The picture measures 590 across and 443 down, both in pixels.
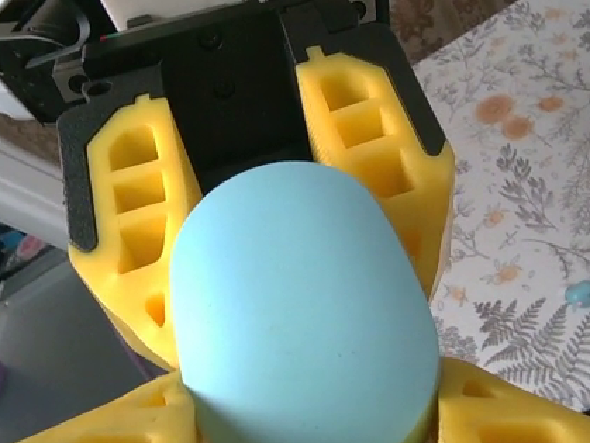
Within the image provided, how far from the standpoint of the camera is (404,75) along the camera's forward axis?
122 mm

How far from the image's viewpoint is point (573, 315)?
1.306 ft

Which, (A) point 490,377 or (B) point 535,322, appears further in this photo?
(B) point 535,322

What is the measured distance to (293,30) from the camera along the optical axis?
13.2cm

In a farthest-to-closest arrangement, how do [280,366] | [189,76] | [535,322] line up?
[535,322] → [189,76] → [280,366]

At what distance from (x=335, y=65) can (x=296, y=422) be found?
80mm

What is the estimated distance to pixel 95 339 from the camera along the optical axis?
698mm

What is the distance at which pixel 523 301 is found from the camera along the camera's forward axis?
1.393ft

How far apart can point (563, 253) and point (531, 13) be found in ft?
1.068

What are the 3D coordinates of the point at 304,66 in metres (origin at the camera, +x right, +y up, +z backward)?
(0.002, 0.036, -0.126)

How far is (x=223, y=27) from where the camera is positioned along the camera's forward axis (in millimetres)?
140

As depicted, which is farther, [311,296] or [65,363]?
[65,363]

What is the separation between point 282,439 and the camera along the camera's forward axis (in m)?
0.077

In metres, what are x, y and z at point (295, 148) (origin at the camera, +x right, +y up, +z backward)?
(0.000, 0.023, -0.168)

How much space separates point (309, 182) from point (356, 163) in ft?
0.074

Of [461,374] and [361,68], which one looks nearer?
[461,374]

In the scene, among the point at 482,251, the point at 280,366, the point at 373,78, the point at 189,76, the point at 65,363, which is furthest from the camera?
the point at 65,363

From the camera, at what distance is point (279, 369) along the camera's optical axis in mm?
80

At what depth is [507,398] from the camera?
0.258 ft

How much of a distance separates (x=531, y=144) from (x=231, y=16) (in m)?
0.436

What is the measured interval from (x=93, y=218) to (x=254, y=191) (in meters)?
0.040

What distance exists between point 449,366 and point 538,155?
45.6 centimetres

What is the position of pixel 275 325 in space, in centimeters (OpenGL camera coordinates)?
(-0.3, -1.5, -8.3)
